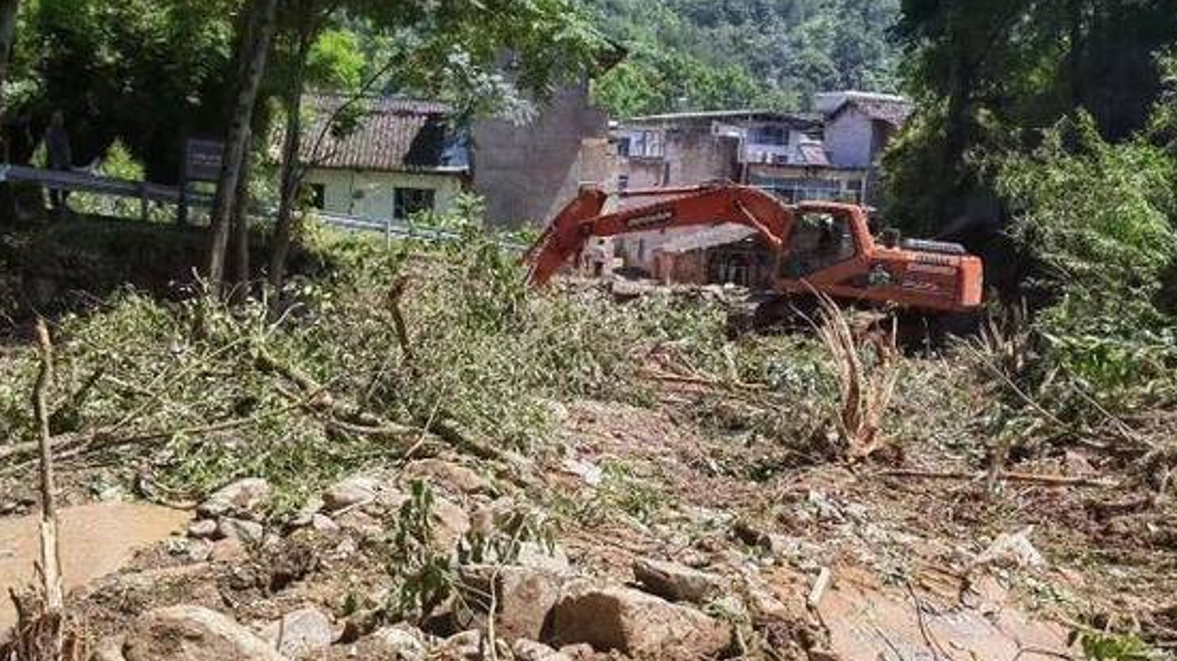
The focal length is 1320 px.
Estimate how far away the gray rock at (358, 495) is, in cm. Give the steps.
Endpoints: (321, 497), (401, 491)
Actual size: about 35.6 cm
Size in the image = sqrt((401 - 321)^2 + (497 - 491)^2) = 80 px
Depth = focal length * actual size / size in the image = 1320 * 35.6 / 80 = 587.4 cm
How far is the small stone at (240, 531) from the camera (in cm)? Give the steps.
Endpoints: (217, 527), (263, 533)
Actual size: about 20.2 cm
Size in the image = sqrt((263 - 217)^2 + (533 - 527)^2) = 46 px
Depth = focal length * actual size / size in the image = 1320 * 20.2 / 46 = 579.7 cm
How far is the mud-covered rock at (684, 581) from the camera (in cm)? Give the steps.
Endpoints: (632, 572), (724, 594)
Actual size: about 34.5 cm
Size in the image = sqrt((724 - 632)^2 + (594 - 572)^2) = 95 px
Depth = focal length * actual size / size in the image = 1320 * 34.5 / 95 = 479.4 cm
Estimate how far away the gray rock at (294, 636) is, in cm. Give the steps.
Endpoints: (270, 644), (330, 615)
Actual size: about 21.5 cm
Size in the image = sqrt((330 - 270)^2 + (644 - 615)^2) = 67 px
Depth = focal length * actual size / size in the image = 1320 * 21.5 / 67 = 423.6 cm
